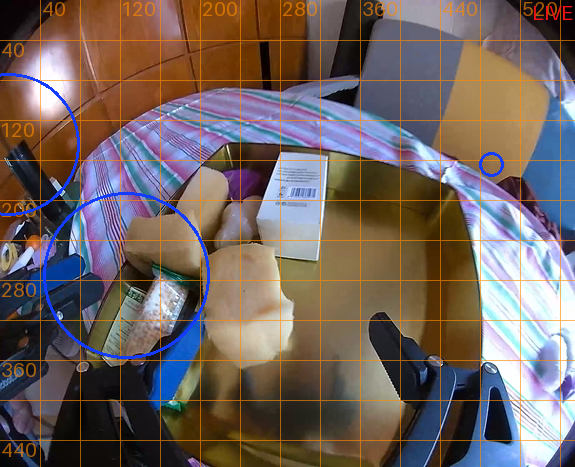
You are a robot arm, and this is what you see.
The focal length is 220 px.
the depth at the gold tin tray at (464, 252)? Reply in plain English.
Measured from the camera, the gold tin tray at (464, 252) is 15.1 centimetres away.

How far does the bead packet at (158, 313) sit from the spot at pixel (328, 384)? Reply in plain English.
From the spot at pixel (328, 384) to the bead packet at (158, 313) it is 13.4 centimetres.

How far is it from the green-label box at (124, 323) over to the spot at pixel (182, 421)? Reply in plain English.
The straight-line distance between the green-label box at (124, 323) and the spot at pixel (182, 421) is 9.2 centimetres.

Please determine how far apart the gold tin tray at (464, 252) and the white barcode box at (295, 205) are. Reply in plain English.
In the real scene, the gold tin tray at (464, 252) and the white barcode box at (295, 205) are separated by 15.8 centimetres, point to point.

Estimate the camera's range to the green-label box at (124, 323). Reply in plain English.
In camera coordinates, the green-label box at (124, 323) has a depth of 13.5 centimetres.

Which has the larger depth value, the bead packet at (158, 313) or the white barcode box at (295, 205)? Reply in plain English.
In this photo, of the bead packet at (158, 313) and the white barcode box at (295, 205), the more distant one is the white barcode box.

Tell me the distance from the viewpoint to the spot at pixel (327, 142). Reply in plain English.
From the look of it, the spot at pixel (327, 142) is 31.8 centimetres from the camera.

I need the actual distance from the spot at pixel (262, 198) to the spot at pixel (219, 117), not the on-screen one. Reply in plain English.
The 3D distance between the spot at pixel (262, 198) and the spot at pixel (219, 117) comes to 34.1 centimetres.

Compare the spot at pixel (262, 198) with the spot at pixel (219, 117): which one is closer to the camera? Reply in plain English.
Of the spot at pixel (262, 198) and the spot at pixel (219, 117), the one in front from the camera's view is the spot at pixel (262, 198).

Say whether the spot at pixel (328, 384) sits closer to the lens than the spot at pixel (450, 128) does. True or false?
true

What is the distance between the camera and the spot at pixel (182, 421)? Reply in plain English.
From the lens, the spot at pixel (182, 421) is about 12.2 centimetres away.

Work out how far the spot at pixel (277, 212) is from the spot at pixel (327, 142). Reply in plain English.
The estimated distance from the spot at pixel (327, 142) to the spot at pixel (277, 212) is 22.2 centimetres.

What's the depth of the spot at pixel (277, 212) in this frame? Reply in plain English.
In this image, the depth of the spot at pixel (277, 212) is roughly 16.6 centimetres.

